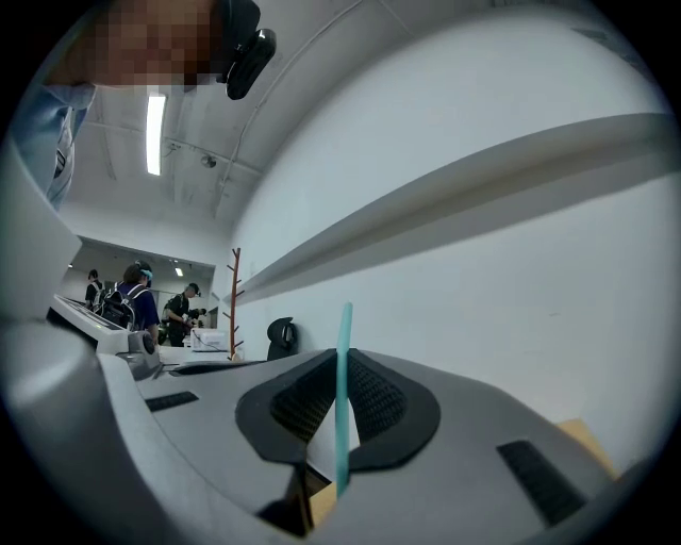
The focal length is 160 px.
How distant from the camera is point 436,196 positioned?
483mm

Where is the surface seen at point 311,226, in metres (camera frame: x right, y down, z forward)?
(-0.150, -0.224, 0.782)

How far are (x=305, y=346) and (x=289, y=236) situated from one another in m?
0.67

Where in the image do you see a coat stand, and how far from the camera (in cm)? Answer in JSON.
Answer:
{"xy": [233, 298], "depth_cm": 118.3}

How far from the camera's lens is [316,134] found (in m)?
1.02

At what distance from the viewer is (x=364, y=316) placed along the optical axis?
0.68 m

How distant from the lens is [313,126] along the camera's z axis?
3.680 ft

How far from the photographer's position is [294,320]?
1.04m

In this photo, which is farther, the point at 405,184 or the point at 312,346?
the point at 312,346

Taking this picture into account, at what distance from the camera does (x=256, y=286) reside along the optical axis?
65.62 inches

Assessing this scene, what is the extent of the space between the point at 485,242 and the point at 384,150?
19.52 inches

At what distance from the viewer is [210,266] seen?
296.5cm

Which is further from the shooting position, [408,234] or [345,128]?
[345,128]

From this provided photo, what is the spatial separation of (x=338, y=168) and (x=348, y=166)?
0.07m

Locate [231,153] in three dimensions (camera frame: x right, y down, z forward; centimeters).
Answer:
(-167.7, -179.1, 184.6)

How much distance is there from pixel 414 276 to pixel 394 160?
0.43 metres

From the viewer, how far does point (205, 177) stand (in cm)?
215.5

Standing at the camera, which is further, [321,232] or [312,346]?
[312,346]

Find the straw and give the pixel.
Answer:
[343, 393]
